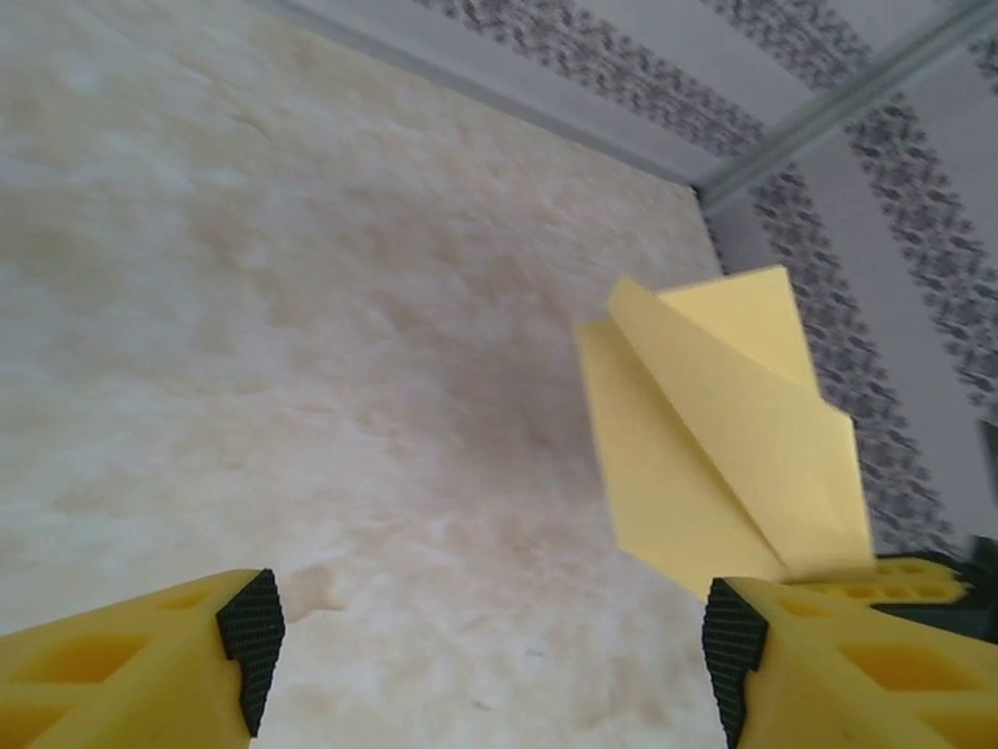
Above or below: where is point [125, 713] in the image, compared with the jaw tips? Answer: Below.
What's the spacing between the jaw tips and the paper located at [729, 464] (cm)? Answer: About 17.5 cm.
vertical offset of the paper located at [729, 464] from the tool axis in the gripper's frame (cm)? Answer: 6.4 cm down.
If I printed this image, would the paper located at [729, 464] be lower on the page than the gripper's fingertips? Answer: No.
